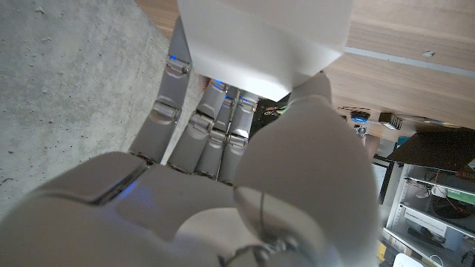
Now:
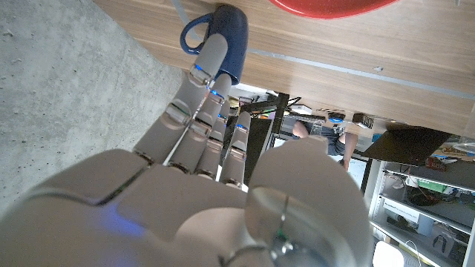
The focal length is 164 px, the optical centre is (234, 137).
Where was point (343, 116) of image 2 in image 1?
[367, 115]
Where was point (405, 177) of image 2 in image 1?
[431, 186]
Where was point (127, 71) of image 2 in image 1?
[148, 60]
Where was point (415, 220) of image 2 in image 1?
[442, 233]
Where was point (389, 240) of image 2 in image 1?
[410, 253]
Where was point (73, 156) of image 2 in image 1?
[95, 141]
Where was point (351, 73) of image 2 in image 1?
[392, 60]
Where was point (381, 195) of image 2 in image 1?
[402, 204]
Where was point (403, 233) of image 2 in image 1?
[427, 246]
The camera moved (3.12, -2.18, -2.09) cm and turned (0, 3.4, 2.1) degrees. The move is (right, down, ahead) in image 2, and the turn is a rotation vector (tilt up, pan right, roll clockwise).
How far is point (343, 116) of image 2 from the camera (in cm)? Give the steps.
In image 1: (367, 115)
Lens distortion: small
Corrected for the turn = (367, 115) rotated by (0, -3.4, -2.1) degrees = (351, 111)
Parallax in x = 351 - 343 = 8 px, too small to triangulate
Depth: about 87.7 cm
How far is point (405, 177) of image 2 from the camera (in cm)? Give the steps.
In image 1: (431, 186)
Lens distortion: small
Corrected for the turn = (431, 186) rotated by (0, -3.4, -2.1) degrees = (410, 176)
Parallax in x = 410 - 405 = 5 px, too small to triangulate
Depth: about 188.4 cm
